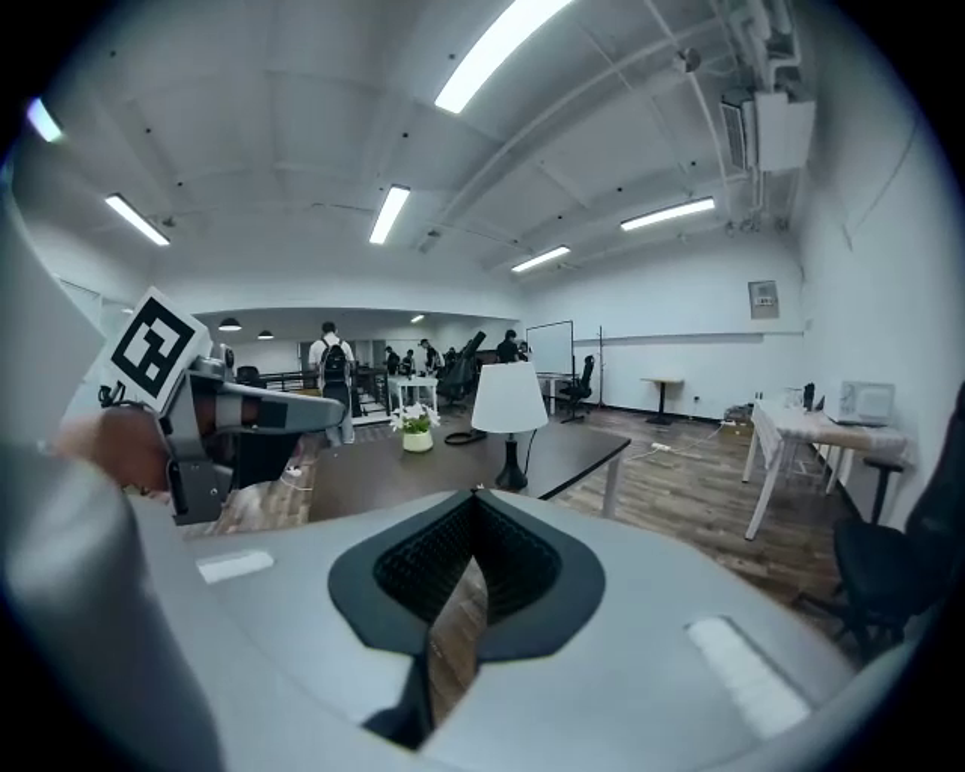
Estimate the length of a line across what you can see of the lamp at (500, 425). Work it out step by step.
Physical size ≈ 17.7 cm
Edges: (472, 425), (542, 425)
Size in pixels = 542 - 472 = 70 px
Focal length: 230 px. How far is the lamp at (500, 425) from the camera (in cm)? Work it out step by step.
Depth = focal length · physical size / size in pixels = 230 · 17.7 / 70 = 58.2 cm
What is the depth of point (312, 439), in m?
2.924
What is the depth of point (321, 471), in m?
0.697
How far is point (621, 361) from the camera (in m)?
3.764
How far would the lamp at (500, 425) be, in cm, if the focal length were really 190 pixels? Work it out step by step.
Depth = focal length · physical size / size in pixels = 190 · 17.7 / 70 = 48.0 cm
